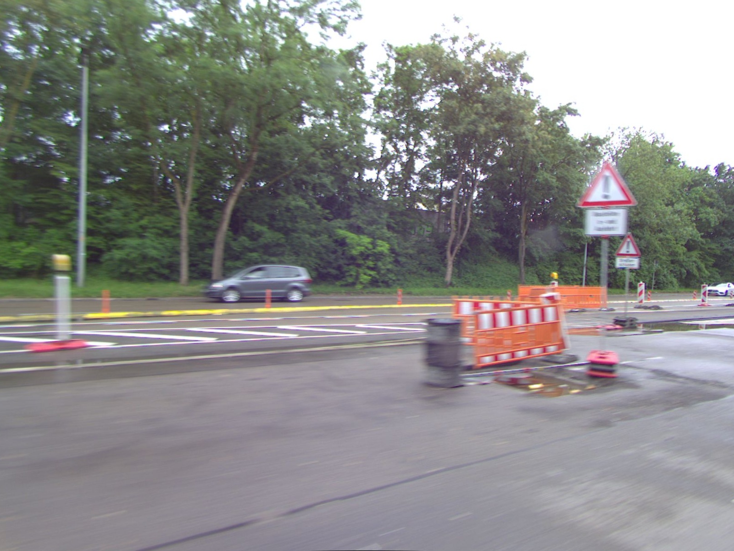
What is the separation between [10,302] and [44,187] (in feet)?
36.6

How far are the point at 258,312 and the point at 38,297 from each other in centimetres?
1037

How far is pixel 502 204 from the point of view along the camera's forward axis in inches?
1583

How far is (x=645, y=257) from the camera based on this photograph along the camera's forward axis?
4798cm

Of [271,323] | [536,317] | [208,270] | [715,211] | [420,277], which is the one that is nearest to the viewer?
[536,317]

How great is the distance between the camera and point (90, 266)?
72.6ft

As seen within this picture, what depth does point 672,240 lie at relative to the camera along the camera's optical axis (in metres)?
49.7

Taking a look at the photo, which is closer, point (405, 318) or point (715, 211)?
point (405, 318)

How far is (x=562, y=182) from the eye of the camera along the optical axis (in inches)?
1342

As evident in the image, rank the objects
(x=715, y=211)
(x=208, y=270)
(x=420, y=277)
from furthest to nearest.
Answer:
(x=715, y=211) > (x=420, y=277) > (x=208, y=270)

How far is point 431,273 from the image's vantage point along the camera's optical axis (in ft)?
106

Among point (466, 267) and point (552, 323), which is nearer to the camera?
point (552, 323)

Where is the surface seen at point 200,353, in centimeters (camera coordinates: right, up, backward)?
(-286, -129, -776)

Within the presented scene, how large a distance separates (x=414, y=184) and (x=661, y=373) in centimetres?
3312

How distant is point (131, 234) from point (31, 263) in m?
4.16

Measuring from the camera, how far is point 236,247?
947 inches

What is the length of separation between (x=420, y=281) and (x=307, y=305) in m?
15.2

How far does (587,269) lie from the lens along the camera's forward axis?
132ft

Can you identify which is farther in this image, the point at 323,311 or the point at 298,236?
the point at 298,236

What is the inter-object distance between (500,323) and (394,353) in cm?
198

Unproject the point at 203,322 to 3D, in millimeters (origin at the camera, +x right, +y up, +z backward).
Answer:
(-4094, -1129, -11340)

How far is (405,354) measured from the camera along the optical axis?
8.33m

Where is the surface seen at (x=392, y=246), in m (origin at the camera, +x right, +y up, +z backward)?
(1.72, 1.82, -30.15)
